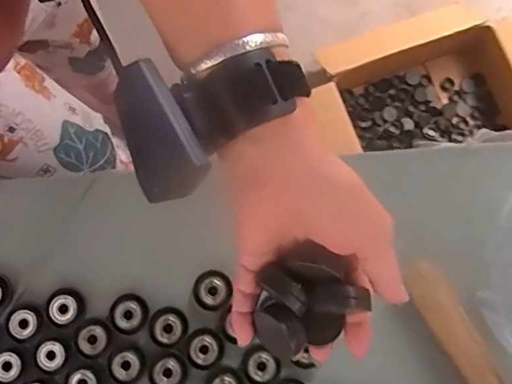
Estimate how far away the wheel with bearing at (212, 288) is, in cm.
41.6
